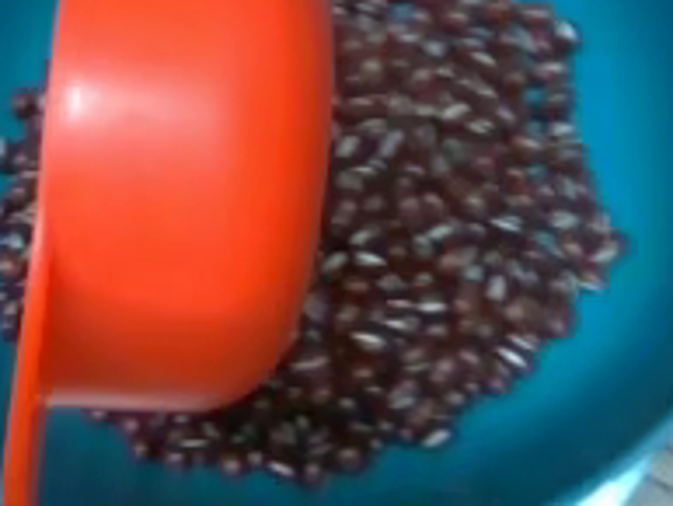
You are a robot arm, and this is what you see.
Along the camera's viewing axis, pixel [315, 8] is 12.9 cm out.
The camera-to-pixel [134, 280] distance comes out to 11.6 cm.
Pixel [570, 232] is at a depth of 23.2 cm.
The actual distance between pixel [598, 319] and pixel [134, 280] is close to 13.0 cm.
